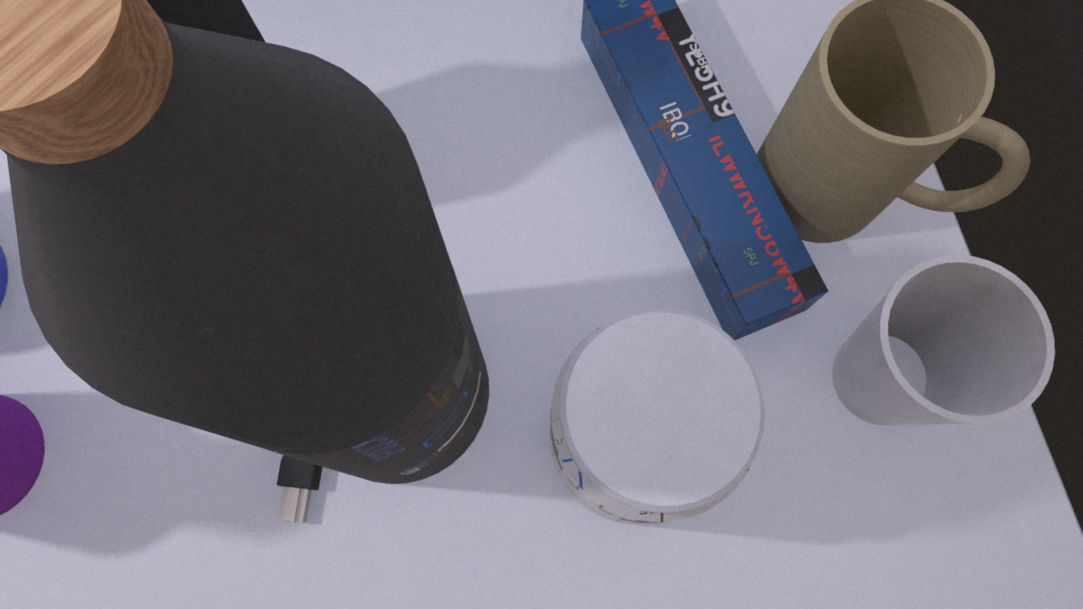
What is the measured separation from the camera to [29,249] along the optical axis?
154mm

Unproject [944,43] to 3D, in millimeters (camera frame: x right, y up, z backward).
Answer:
(165, 107, -351)

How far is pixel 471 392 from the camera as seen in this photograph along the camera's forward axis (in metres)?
0.334

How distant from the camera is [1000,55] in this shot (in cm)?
84.6

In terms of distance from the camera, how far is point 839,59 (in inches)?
15.03

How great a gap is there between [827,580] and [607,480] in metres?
0.158

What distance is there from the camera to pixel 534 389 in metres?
0.412

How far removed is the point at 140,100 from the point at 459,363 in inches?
6.72

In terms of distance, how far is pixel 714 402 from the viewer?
301 millimetres

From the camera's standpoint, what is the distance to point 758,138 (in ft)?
1.463

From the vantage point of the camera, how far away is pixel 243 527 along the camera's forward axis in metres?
0.396

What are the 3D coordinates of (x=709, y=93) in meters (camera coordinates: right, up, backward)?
(0.081, 0.102, -0.412)

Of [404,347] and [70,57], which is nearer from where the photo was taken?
[70,57]

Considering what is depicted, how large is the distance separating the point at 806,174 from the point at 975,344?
0.338ft

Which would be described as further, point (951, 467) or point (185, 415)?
point (951, 467)

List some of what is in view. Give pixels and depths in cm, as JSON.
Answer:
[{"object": "bottle", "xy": [234, 239], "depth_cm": 14.7}, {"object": "jar", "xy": [655, 417], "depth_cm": 29.9}]

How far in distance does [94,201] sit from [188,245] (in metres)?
0.016

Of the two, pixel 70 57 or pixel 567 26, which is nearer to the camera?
pixel 70 57
